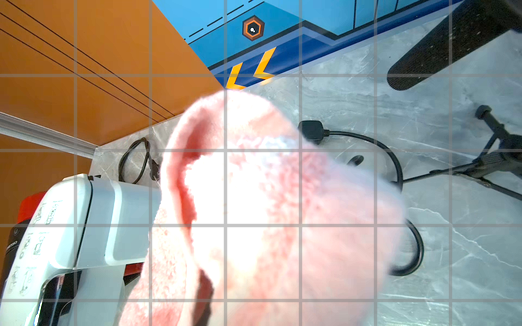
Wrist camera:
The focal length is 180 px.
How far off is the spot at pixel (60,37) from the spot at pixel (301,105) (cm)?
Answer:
around 50.1cm
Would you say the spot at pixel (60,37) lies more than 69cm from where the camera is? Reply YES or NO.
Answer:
NO
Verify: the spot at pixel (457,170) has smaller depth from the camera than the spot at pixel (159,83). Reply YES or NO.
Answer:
YES
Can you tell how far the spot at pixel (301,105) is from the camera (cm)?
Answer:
around 39.9cm
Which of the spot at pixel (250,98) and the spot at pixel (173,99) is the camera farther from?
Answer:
the spot at pixel (173,99)
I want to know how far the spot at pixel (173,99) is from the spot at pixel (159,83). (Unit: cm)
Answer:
around 5.8cm
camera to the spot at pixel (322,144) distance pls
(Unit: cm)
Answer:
around 35.6cm
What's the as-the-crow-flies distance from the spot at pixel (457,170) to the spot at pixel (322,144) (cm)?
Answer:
around 18.4cm
